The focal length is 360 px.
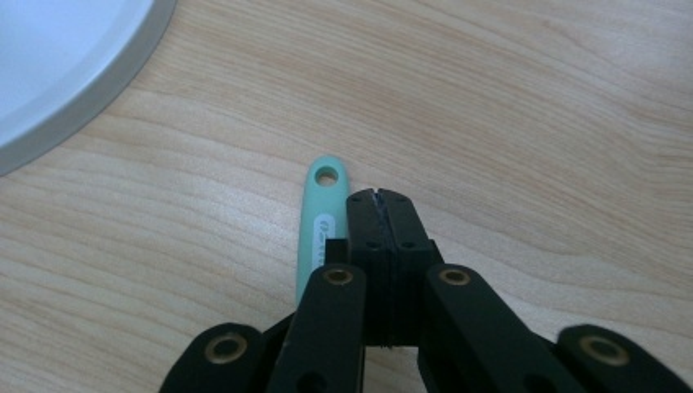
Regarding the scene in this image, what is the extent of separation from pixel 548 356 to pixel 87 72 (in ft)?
0.542

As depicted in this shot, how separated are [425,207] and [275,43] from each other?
0.093 m

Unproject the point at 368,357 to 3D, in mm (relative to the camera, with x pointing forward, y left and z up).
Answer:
(104, -7, -47)

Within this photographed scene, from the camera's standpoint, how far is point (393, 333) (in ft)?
0.254

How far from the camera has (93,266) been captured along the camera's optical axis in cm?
11.9

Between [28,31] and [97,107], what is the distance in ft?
0.138

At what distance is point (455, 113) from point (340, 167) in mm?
51

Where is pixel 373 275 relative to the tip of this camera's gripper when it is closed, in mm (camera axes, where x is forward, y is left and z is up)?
(-36, 3, -11)

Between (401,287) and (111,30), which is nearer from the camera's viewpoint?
(401,287)

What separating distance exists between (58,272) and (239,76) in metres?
0.095

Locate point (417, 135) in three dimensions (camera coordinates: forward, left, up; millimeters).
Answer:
(134, -27, 23)

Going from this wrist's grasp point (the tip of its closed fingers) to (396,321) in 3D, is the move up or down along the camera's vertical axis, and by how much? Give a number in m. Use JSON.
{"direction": "down", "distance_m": 0.021}

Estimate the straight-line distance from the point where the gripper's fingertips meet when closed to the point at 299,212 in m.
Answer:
0.028

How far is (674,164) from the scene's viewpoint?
0.129 meters

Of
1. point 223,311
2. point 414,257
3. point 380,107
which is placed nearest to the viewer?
point 414,257

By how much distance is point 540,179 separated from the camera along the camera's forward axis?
12.7 centimetres

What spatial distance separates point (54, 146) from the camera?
0.437 feet

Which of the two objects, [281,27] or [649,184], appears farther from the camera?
[281,27]

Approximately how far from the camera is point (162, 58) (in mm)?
148

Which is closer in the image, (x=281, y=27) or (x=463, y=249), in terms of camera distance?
(x=463, y=249)

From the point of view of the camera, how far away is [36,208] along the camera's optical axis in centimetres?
12.6

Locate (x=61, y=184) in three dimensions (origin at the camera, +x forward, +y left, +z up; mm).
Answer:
(129, 104, 4)

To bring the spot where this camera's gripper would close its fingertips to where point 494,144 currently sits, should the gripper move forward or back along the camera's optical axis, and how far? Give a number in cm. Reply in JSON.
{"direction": "forward", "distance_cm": 2.0}

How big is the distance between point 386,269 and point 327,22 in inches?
4.73

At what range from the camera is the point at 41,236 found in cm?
12.2

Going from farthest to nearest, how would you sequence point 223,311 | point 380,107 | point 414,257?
point 380,107, point 223,311, point 414,257

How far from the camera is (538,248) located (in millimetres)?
119
